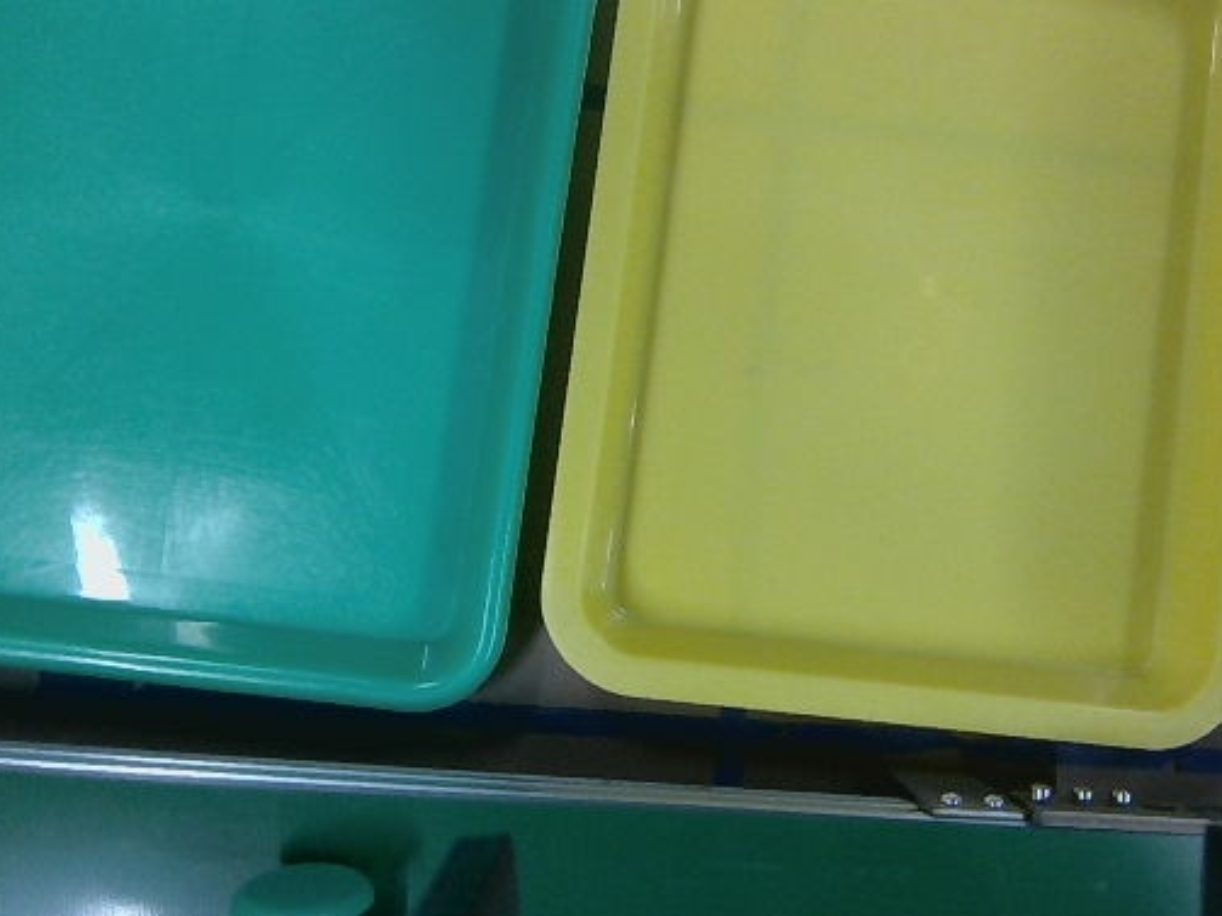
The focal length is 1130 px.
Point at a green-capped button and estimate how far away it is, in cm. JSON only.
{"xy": [302, 902], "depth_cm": 34.0}
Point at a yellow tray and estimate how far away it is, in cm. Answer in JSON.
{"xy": [917, 433], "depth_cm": 44.1}
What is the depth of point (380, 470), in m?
0.415
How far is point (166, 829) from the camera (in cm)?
34.3
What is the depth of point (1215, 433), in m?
0.438
